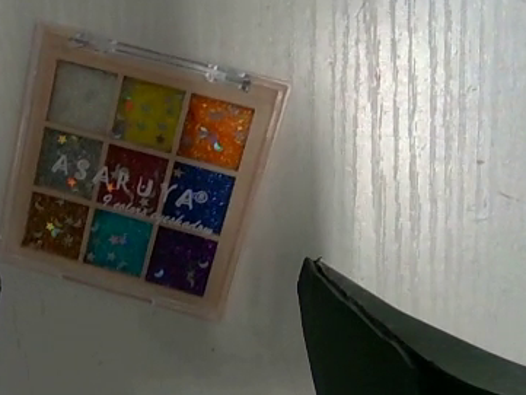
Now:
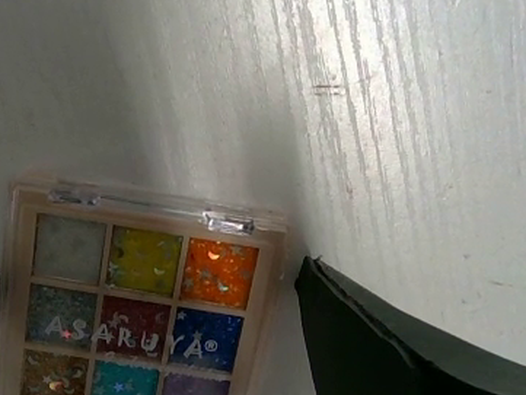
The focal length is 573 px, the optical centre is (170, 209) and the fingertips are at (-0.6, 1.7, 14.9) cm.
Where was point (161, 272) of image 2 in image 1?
[163, 126]
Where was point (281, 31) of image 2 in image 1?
out of view
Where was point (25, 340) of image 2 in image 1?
[34, 183]
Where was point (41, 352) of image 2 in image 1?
[47, 195]
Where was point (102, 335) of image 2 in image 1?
[103, 178]
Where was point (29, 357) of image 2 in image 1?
[36, 202]
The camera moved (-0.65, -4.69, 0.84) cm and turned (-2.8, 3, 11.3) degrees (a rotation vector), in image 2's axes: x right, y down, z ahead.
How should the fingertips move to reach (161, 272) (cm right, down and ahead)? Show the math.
Same point in image 1: (163, 126)
Lens distortion: small
Corrected for the turn = (163, 126) rotated by (2.8, -3, -11.3) degrees = (114, 103)
Parallax in y = 103 − 272 = -169 px
Pixels from centre = 103 − 209 = -106 px
Depth = (focal length × move down − pixels from centre × move ahead) ÷ parallax = (573 × (-4.69) − (-106) × 0.84) ÷ (-169) = (-2687.37 − (-89.04)) ÷ (-169) = -2598.33 ÷ (-169) = 15.4 cm
Right of the camera = (x − centre x) × depth ÷ focal length = (161 − 170) × 15.4 ÷ 573 = -0.2 cm
Down from the camera = (y − centre y) × depth ÷ focal length = (272 − 209) × 15.4 ÷ 573 = 1.7 cm
Offset = (right, down, depth) − fingertips = (-0.2, 1.7, 15.4) − (-0.6, 1.7, 14.9) = (0.4, 0.0, 0.5) cm
Between the fingers? yes
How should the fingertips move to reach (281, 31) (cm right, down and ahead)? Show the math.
Same point in image 1: out of view, so can't triangulate
Depth by eye ≈ 13.3 cm
Right of the camera = (x − centre x) × depth ÷ focal length = (281 − 170) × 13.3 ÷ 573 = 2.6 cm
Down from the camera = (y − centre y) × depth ÷ focal length = (31 − 209) × 13.3 ÷ 573 = -4.1 cm
Offset = (right, down, depth) − fingertips = (2.6, -4.1, 13.3) − (-0.6, 1.7, 14.9) = (3.2, -5.8, -1.6) cm
Between the fingers? no
